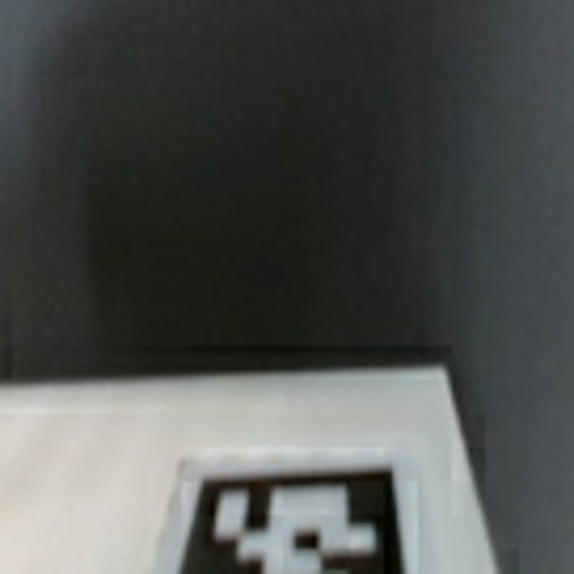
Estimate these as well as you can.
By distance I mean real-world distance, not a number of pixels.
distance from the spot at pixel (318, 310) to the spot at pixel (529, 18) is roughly 0.04 metres
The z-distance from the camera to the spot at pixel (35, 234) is 0.10 metres.
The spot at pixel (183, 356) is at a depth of 0.10 metres.
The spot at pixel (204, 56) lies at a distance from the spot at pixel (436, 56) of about 0.03 metres.
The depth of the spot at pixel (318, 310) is 0.10 metres.
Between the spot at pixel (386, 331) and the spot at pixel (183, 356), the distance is 0.03 metres.
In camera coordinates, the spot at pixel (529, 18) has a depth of 0.09 metres.
